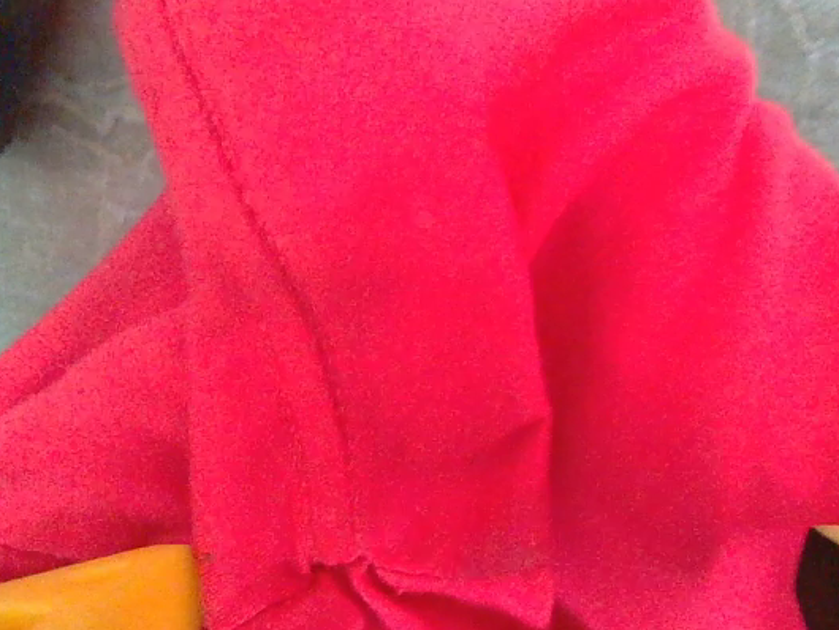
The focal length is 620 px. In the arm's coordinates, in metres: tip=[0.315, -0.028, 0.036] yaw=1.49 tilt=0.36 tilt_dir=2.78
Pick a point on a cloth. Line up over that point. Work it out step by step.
Cloth: at (497, 341)
Where the gripper would land: (492, 547)
Offset right in the image ≈ 0.001 m
Offset up in the image ≈ 0.033 m
Image right, in the arm's axes = (cos(yaw), sin(yaw)) = (cos(1.49), sin(1.49)) = (0.081, 0.997)
Image up, in the arm's axes = (-sin(yaw), cos(yaw)) = (-0.997, 0.081)
Move = offset right * image right + offset up * image up = 0.001 * (0.081, 0.997) + 0.033 * (-0.997, 0.081) = (-0.033, 0.004) m
Target = tip + move = (0.315, -0.028) + (-0.033, 0.004) = (0.282, -0.024) m
Length of the move = sqrt((-0.033)^2 + 0.004^2) = 0.033 m
Lined up before the move (within 0.02 m)? 0.033 >= 0.02, so no
